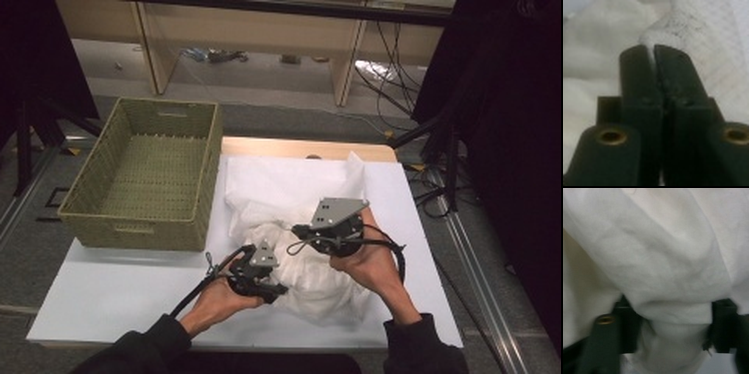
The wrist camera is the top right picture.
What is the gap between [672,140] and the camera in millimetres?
81

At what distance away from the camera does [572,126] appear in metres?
0.173

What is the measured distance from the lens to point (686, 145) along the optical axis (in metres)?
0.081

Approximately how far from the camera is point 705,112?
8.0 cm

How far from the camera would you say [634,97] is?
0.082 m

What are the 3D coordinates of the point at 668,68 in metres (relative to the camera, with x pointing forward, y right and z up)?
(0.094, 0.003, 0.006)

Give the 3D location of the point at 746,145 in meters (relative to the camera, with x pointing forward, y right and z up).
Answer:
(0.070, 0.016, -0.009)

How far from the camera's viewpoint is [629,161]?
66 millimetres

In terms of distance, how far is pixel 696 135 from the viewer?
0.263ft

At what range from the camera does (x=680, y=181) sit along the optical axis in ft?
0.272

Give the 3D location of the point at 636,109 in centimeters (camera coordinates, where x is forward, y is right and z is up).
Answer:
(7.8, -0.4, -0.3)

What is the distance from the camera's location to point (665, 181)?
0.277 ft
